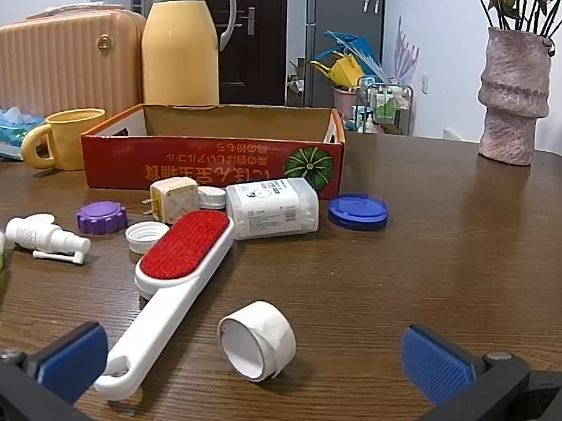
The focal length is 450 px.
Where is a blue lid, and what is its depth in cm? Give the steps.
Position in the image: (354, 211)
Edge pixels: (328, 212), (388, 212)
Apparent span = 388 - 328 = 60 px
Physical span ≈ 6.6 cm
Depth = focal length * physical span / apparent span = 450 * 6.6 / 60 = 49.5 cm
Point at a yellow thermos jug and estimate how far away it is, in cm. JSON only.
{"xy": [182, 46], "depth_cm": 71.8}
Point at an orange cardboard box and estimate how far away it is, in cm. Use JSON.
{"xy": [216, 145], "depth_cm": 51.9}
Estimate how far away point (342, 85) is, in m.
2.81
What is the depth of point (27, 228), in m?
0.40
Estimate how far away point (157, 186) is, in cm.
45.8
